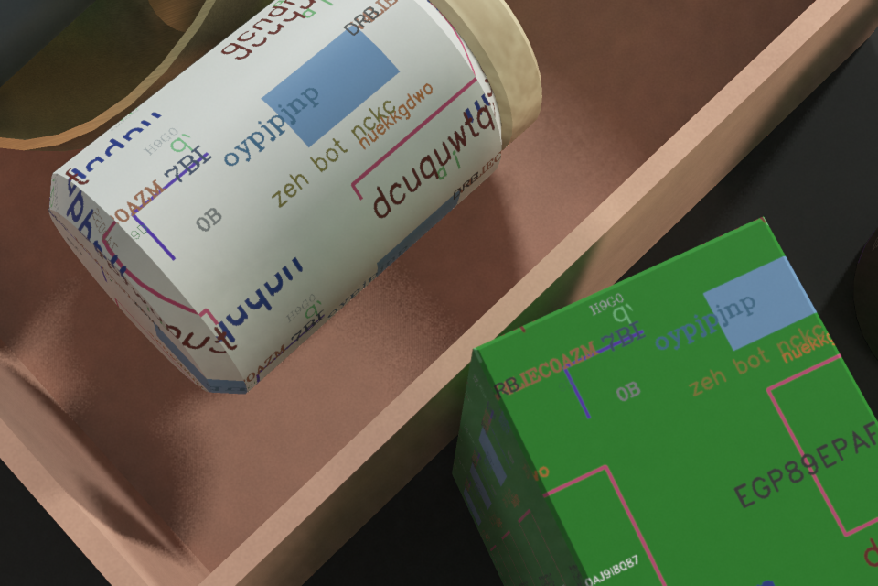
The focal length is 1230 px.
The camera is separated from the jar seen at 293,171 by 10.9 inches.
The camera is separated from the spot at 146,343 by 16.1 inches.
The camera is separated from the spot at 369,60 by 11.2 inches.
